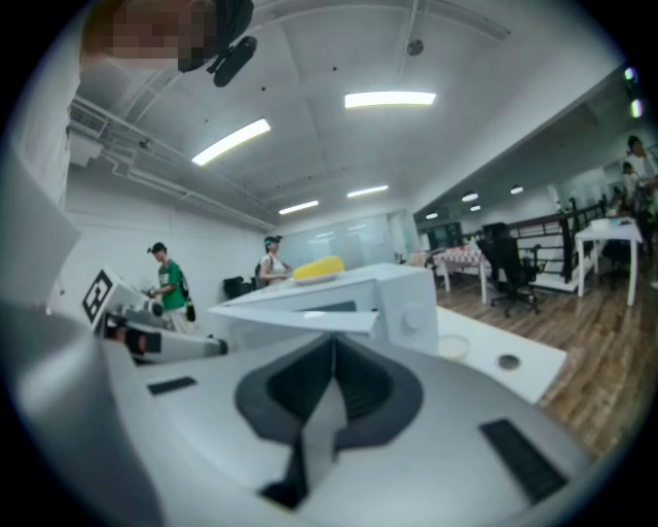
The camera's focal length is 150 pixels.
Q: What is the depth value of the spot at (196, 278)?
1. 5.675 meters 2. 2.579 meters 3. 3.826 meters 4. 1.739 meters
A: 2.
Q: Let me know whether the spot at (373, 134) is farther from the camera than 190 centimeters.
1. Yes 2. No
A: 1.
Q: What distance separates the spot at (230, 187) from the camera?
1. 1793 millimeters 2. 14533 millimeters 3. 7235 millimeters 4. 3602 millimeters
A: 4.
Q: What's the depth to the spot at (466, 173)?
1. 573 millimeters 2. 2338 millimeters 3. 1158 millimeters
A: 2.
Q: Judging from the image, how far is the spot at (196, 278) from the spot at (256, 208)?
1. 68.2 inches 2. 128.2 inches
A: 2.
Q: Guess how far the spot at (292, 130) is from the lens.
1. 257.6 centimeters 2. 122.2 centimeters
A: 1.
